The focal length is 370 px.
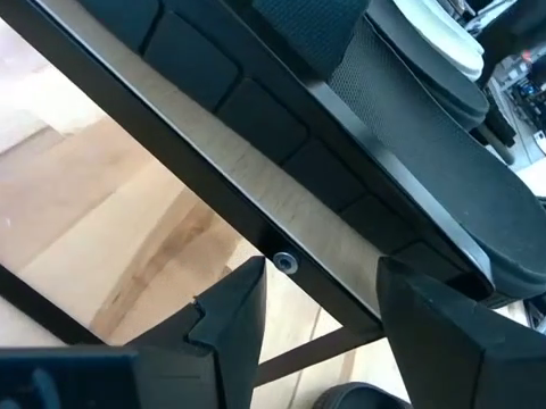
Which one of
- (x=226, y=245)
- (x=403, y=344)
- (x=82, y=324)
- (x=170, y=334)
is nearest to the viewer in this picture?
(x=170, y=334)

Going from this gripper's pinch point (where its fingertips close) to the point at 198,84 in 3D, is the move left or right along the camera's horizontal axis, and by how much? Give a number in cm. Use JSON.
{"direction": "left", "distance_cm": 3.5}

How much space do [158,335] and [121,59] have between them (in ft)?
0.244

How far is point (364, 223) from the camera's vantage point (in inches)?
4.20

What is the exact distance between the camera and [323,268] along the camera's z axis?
0.335 feet

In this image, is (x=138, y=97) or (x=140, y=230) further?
(x=140, y=230)

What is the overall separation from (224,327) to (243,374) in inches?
0.75

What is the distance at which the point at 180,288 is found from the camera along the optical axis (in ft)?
0.733

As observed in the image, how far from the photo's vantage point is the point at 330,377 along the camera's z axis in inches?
10.18

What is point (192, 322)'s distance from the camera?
0.067 m

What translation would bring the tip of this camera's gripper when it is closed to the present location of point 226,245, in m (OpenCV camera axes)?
(-0.047, 0.009, 0.147)

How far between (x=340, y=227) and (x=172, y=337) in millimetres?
62

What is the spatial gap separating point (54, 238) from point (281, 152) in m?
0.151

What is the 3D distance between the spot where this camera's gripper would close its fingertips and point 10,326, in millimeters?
150

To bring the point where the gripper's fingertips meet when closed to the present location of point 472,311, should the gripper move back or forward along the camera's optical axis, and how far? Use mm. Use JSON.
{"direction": "back", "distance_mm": 41}

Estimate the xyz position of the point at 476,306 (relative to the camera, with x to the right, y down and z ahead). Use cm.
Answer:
(4.1, 2.0, 7.1)

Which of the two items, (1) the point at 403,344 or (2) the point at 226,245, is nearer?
(1) the point at 403,344

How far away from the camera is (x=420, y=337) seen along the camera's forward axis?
7.7 centimetres

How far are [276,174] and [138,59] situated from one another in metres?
0.049

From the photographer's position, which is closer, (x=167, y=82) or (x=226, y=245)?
(x=167, y=82)

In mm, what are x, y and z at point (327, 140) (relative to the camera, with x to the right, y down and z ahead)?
(14, -17, 96)

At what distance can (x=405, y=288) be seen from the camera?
83 millimetres

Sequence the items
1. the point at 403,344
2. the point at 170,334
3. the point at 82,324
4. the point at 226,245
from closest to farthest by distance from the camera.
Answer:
1. the point at 170,334
2. the point at 403,344
3. the point at 82,324
4. the point at 226,245

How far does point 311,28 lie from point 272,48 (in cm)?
1.1

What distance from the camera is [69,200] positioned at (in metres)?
0.209

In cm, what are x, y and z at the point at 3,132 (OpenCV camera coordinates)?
(-14.5, -3.9, 20.4)

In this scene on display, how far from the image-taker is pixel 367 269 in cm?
10.8
